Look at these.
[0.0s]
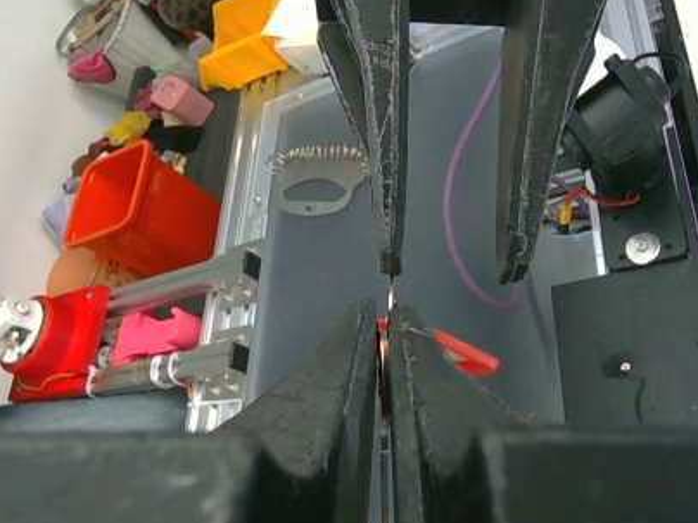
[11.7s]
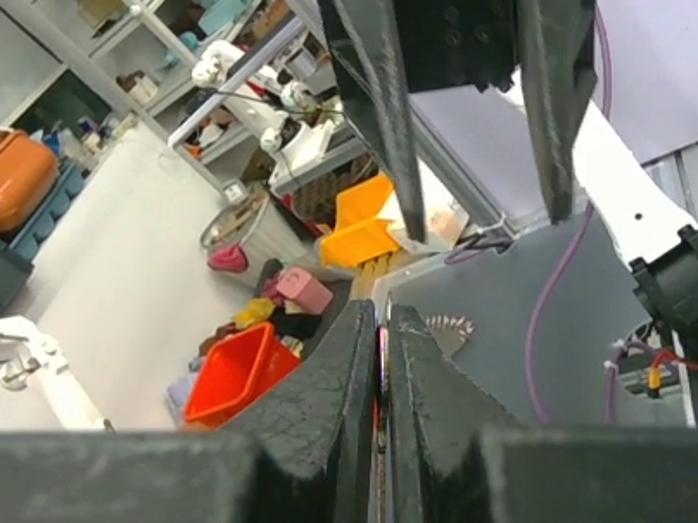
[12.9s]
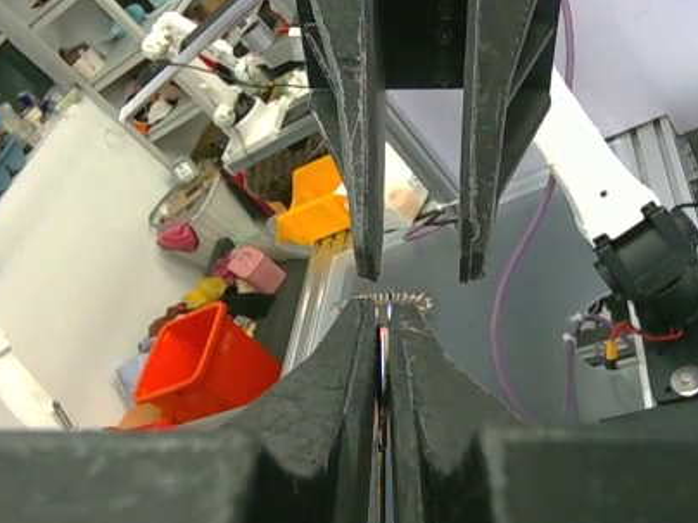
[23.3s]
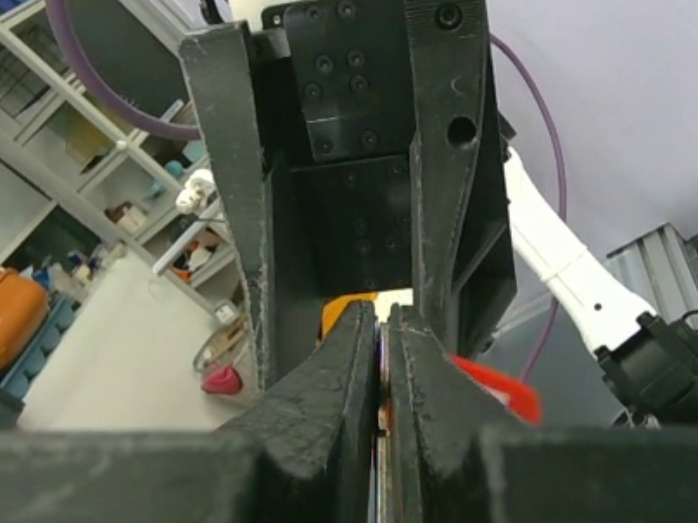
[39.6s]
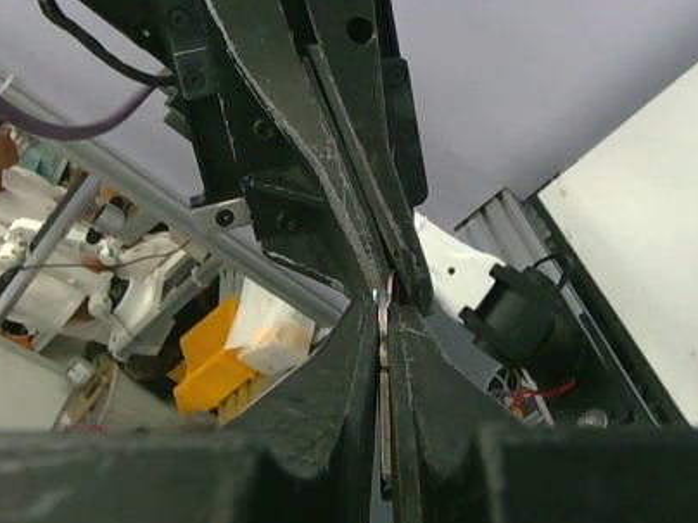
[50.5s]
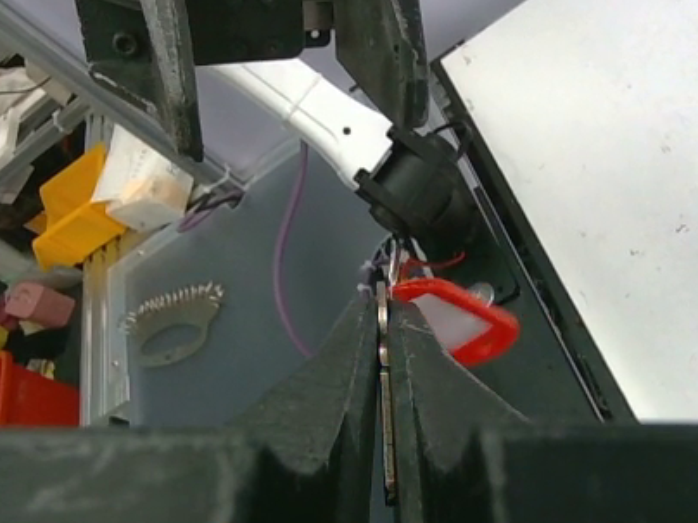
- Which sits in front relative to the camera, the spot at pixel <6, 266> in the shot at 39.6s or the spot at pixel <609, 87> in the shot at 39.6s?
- The spot at pixel <609, 87> in the shot at 39.6s
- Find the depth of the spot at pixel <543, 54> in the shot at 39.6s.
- ~0.79 m
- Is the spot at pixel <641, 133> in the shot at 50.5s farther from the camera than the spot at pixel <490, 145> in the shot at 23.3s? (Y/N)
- Y
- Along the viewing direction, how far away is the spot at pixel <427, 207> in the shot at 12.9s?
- ~1.01 m
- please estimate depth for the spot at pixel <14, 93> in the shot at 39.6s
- ~0.71 m
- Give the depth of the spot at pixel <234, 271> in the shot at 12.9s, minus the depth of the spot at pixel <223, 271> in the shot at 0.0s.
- 1.97 m
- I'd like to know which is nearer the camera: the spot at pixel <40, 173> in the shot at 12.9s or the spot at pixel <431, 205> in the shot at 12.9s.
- The spot at pixel <431, 205> in the shot at 12.9s
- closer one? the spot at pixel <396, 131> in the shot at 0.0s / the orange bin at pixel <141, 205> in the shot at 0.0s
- The spot at pixel <396, 131> in the shot at 0.0s
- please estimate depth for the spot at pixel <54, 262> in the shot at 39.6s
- ~1.43 m
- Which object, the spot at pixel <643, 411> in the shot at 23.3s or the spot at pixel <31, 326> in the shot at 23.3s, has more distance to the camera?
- The spot at pixel <31, 326> in the shot at 23.3s
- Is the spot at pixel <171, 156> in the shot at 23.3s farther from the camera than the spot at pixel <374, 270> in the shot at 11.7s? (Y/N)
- Y
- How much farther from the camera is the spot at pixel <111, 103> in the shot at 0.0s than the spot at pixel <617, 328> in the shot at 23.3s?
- 2.30 m
